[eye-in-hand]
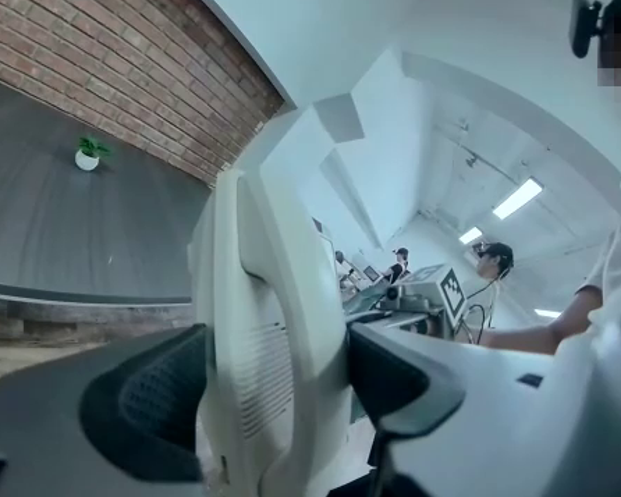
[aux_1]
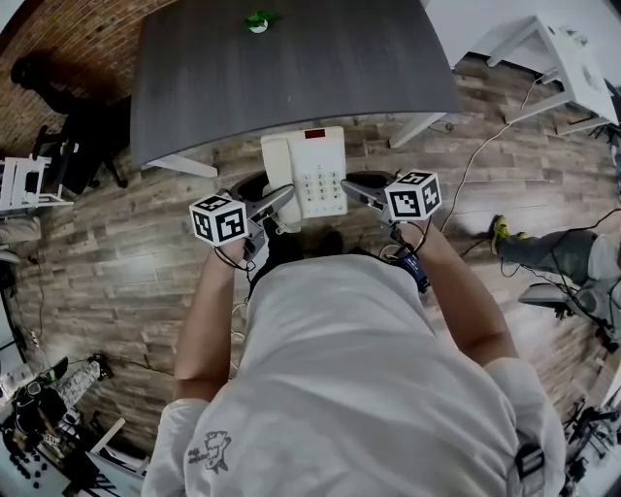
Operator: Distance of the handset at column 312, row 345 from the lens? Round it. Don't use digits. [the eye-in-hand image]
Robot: eight centimetres
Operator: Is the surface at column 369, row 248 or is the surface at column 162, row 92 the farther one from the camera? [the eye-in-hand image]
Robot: the surface at column 369, row 248
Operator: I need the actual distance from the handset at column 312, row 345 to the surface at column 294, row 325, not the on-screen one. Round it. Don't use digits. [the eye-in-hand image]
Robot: one centimetre
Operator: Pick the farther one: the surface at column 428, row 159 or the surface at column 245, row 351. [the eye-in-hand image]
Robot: the surface at column 428, row 159
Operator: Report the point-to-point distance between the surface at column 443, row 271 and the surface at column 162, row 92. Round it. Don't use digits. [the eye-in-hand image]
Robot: one hundred nine centimetres
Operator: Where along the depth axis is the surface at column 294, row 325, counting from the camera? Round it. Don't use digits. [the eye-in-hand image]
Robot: eight centimetres
